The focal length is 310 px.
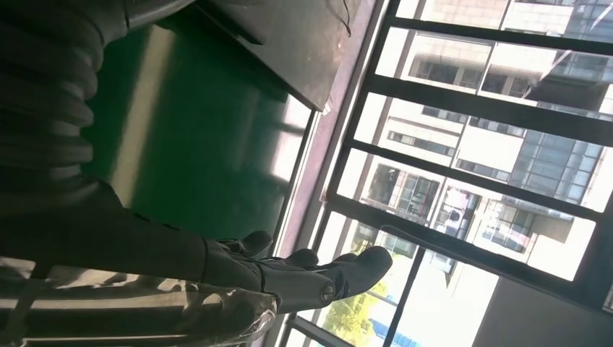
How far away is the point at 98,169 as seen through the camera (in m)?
0.334

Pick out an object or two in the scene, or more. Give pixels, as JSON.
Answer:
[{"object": "belt", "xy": [194, 144]}]
